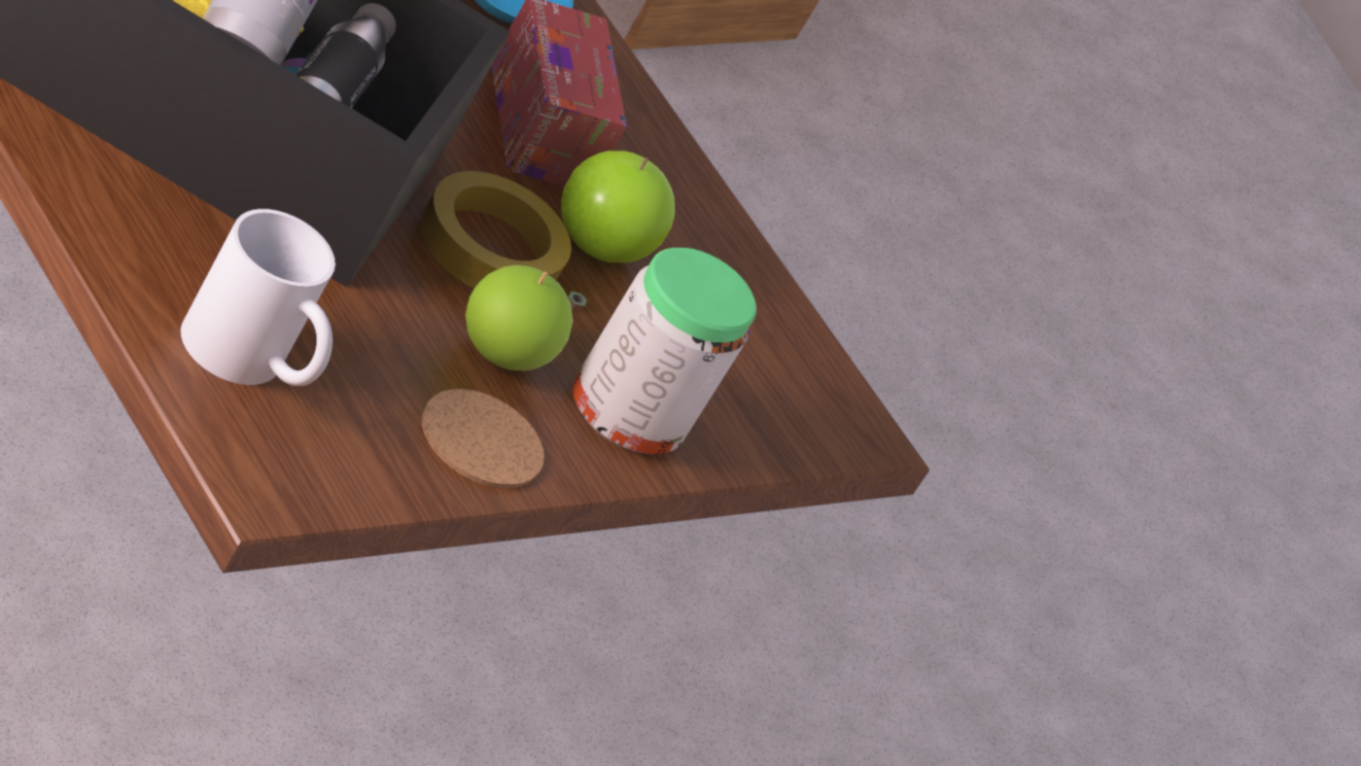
Tell me the distance between the camera and the jar at (665, 351).
3.02 metres
Depth ordering question: the spot at (1173, 574) in front of the coaster at (482, 438) relative to the camera?
no
How far apart, point to point, are the jar at (665, 351) and the box at (556, 91)?
0.29 metres
which one closer to camera, the box at (556, 91) or the spot at (972, 182)?
the box at (556, 91)
From the camera's viewpoint, is the mug at (261, 301) closer in than the spot at (1134, 729)?
yes
Tell me the distance from the viewpoint to the spot at (641, 323).
3.03 metres
Estimate the camera's range to the spot at (246, 327).
2.92 metres
Give the 3D distance separating the coaster at (482, 438) and the mug at (261, 301).
0.20 metres
